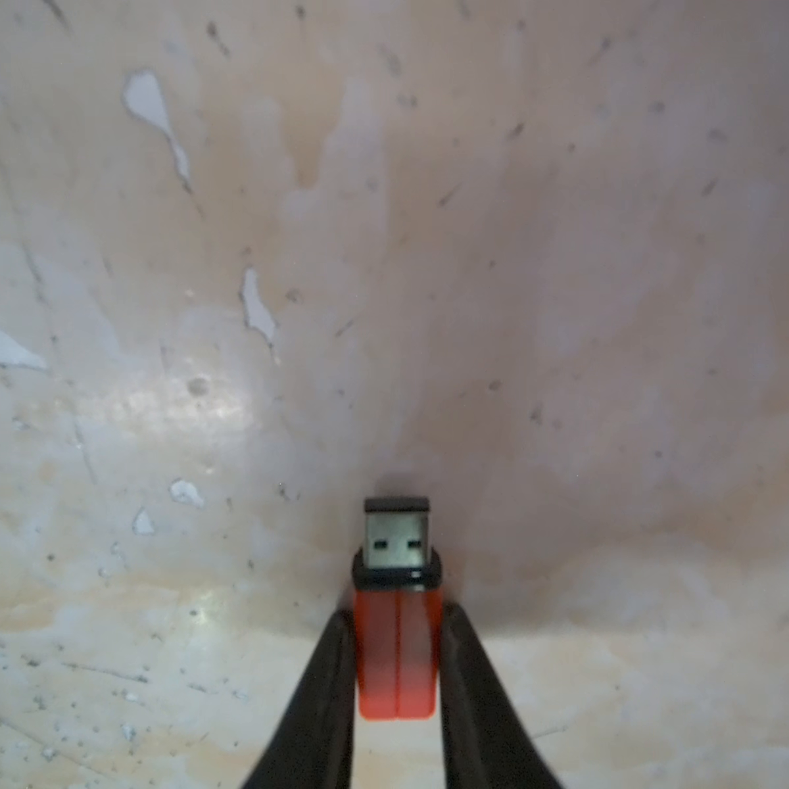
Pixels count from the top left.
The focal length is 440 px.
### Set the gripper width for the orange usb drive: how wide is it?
1.7 centimetres

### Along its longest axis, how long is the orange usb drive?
4.5 centimetres

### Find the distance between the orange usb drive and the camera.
8.4 centimetres

